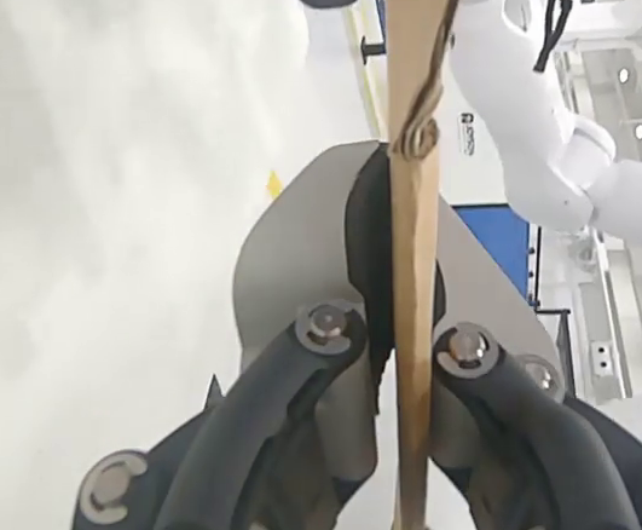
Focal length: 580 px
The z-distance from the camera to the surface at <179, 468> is 3 inches.
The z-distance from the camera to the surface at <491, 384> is 3 inches.
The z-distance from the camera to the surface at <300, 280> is 4 inches.
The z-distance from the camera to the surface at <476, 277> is 4 inches.
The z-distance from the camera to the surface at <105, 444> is 13 inches.
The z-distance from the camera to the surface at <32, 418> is 11 inches.
